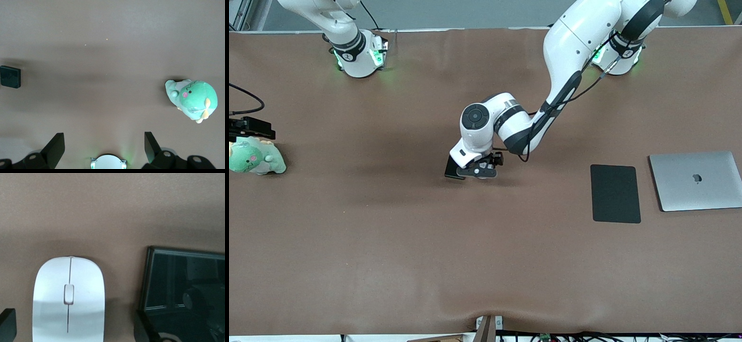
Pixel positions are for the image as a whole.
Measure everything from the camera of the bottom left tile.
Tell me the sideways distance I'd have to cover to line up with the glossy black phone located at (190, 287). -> right 4 in
